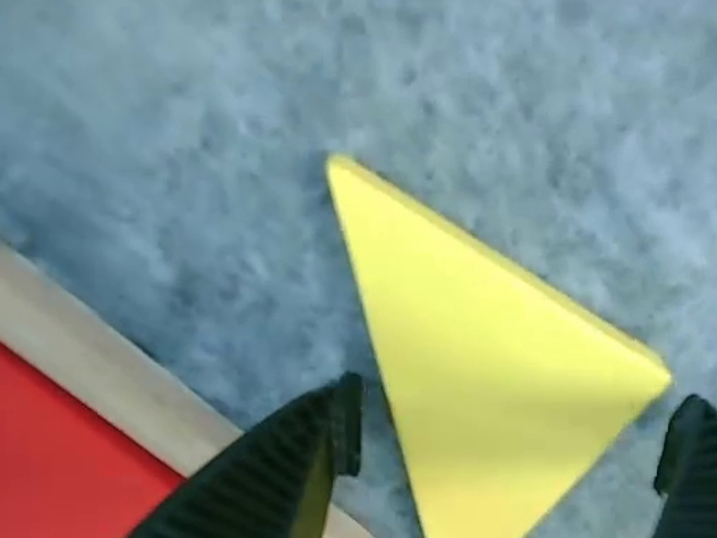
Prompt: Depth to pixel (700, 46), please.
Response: 0.091 m.

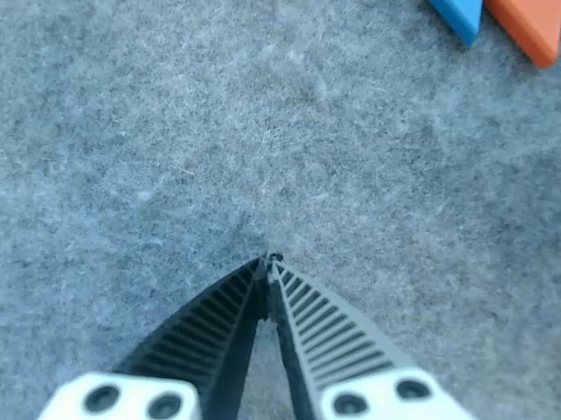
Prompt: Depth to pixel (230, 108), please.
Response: 0.137 m.

